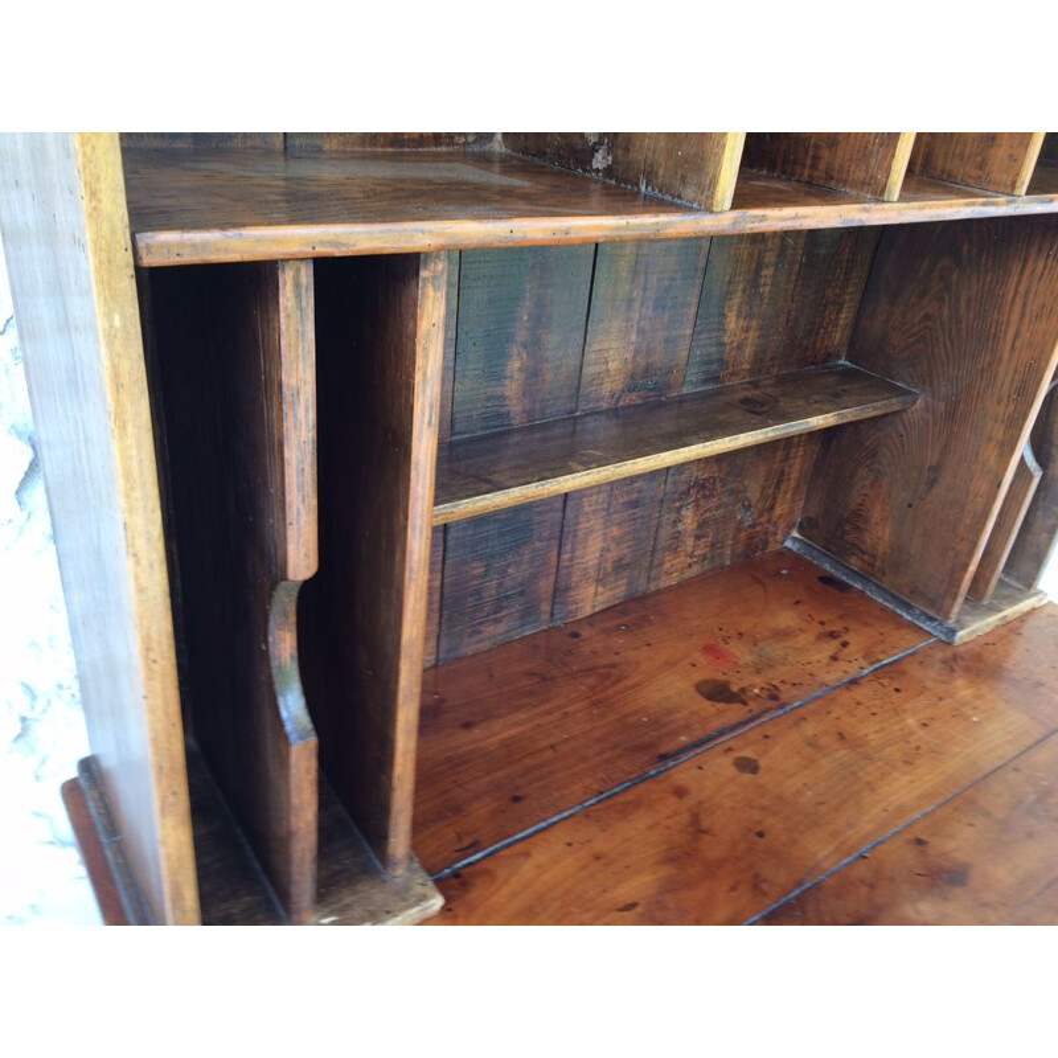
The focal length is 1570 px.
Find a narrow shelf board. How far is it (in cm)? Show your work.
Location: (648, 435)
Edges: (438, 483), (910, 392)
Apparent size = sqrt((910 - 438)**2 + (483 - 392)**2) = 481 px
Physical size ~ 39.0 cm
Depth = focal length * physical size / apparent size = 1570 * 39.0 / 481 = 127.3 cm
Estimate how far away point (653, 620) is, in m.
1.466
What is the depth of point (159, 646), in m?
0.930
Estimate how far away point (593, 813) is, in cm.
123.2
